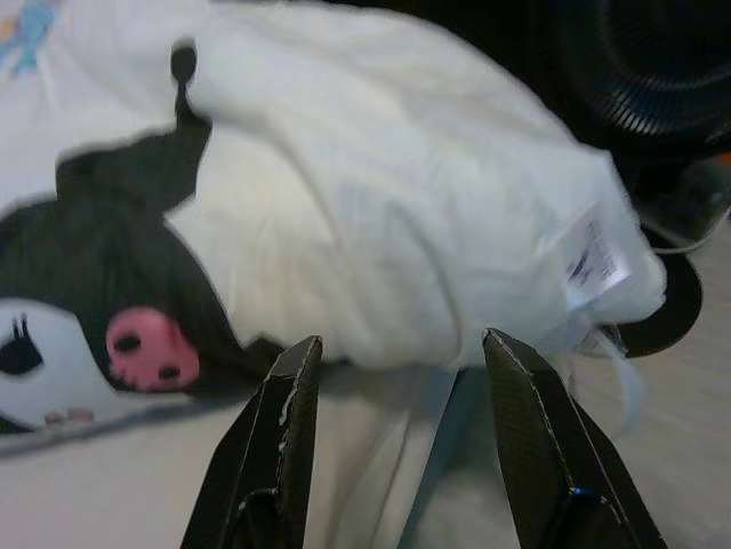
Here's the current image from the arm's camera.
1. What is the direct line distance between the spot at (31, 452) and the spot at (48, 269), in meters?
0.108 metres
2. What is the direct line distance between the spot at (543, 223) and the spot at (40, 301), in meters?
0.196 metres
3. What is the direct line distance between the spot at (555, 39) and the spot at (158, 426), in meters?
0.519 metres
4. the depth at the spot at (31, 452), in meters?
0.222 metres
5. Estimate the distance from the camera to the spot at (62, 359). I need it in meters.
0.181 metres
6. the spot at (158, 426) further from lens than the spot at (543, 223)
Yes
